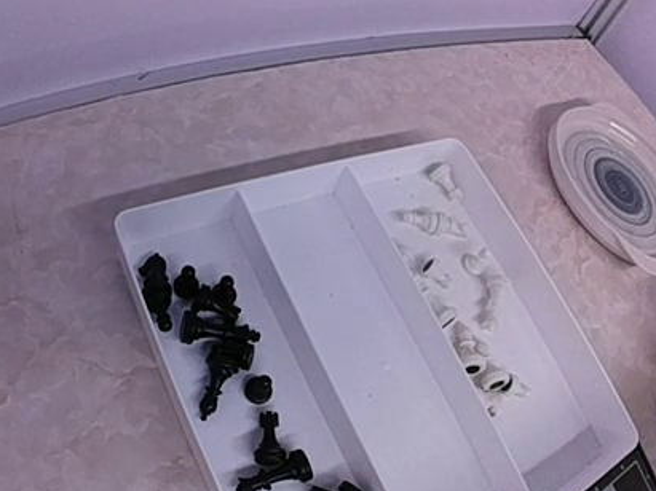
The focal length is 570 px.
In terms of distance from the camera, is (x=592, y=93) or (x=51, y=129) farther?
(x=592, y=93)

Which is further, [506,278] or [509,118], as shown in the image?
[509,118]

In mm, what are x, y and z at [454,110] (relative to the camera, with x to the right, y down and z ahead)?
(117, -125, 503)

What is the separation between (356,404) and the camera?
327 millimetres

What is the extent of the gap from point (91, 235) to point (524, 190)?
0.352 meters

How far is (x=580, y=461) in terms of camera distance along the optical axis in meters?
0.347

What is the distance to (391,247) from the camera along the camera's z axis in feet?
1.185

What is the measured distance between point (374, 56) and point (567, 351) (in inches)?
12.39

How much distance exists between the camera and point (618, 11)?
699mm

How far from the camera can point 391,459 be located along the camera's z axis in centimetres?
31.4

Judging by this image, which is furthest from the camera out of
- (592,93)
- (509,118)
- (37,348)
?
(592,93)

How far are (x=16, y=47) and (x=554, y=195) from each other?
1.529ft

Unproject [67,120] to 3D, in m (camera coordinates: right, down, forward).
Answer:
(-0.189, -0.093, 0.375)

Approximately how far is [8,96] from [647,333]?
56.6 centimetres

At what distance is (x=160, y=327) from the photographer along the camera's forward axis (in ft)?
1.004

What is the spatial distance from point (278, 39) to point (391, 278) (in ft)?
0.876

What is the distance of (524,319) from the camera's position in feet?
1.295

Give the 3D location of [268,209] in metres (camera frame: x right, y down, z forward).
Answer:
(-0.040, -0.024, 0.381)

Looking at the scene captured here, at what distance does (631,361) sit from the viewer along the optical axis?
16.24 inches

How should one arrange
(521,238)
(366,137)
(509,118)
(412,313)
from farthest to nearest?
(509,118) > (366,137) > (521,238) > (412,313)

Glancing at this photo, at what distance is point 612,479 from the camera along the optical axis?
33.2 cm

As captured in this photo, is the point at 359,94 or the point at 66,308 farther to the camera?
the point at 359,94

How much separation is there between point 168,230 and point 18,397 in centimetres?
13.8
